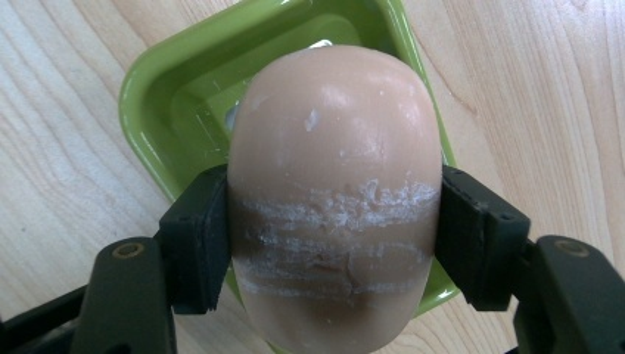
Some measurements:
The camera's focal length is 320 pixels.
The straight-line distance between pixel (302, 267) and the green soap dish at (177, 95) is 82mm.
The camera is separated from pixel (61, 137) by 124mm.
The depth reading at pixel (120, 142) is 128mm.
